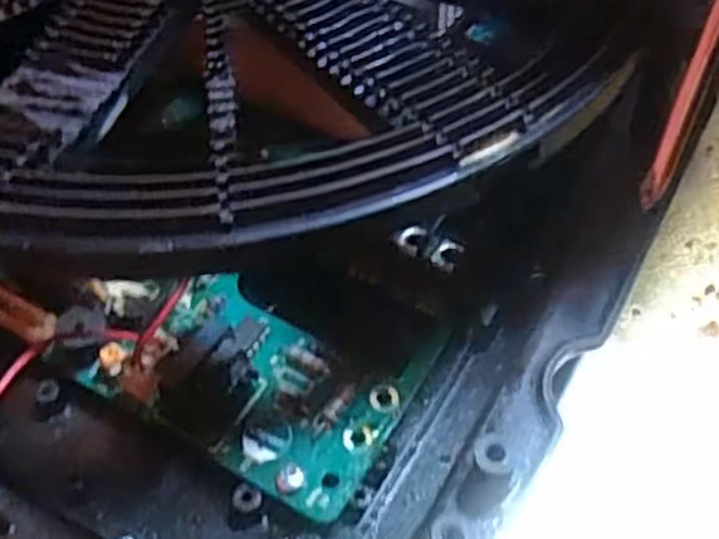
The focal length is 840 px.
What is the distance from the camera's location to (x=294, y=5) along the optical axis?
7.36 inches

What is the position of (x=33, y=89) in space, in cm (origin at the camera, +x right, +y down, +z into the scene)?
(-6.7, -3.7, 17.1)

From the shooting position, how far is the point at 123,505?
7.26 inches

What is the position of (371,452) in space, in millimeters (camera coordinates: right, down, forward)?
(2, 38, 182)

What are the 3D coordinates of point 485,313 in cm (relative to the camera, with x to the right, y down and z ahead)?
(3.0, 1.0, 20.2)

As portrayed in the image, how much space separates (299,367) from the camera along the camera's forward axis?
19.4 cm

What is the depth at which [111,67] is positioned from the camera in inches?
6.96

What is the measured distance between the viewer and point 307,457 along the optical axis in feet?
0.594

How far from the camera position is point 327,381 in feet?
0.632

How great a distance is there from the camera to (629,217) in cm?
20.0

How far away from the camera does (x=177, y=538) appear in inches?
7.05

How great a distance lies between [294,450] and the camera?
0.182 metres
